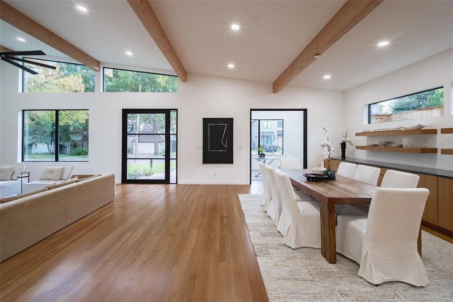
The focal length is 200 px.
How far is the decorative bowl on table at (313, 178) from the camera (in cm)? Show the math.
Edges: (303, 175), (327, 177)
Actual span ≈ 34.3 cm
Span in pixels = √((327 - 303)² + (177 - 175)²) = 24 px
Distance = focal length × actual span / span in pixels = 200 × 34.3 / 24 = 285.8 cm
